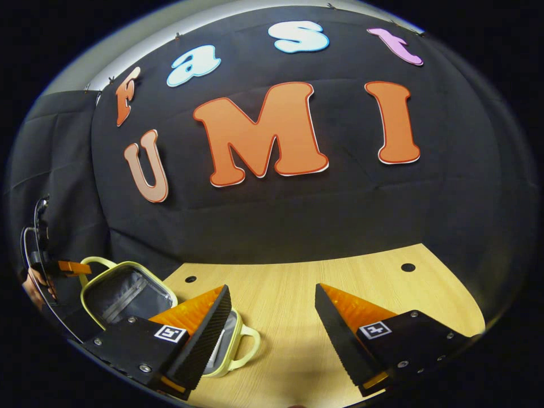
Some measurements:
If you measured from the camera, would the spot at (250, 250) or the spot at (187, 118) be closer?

spot at (187, 118)

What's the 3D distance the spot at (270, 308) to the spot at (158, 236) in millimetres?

587

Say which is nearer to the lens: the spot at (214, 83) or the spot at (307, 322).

spot at (307, 322)

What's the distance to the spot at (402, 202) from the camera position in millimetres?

491

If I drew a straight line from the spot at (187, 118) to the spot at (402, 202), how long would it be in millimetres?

775

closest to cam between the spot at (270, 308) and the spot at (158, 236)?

spot at (270, 308)

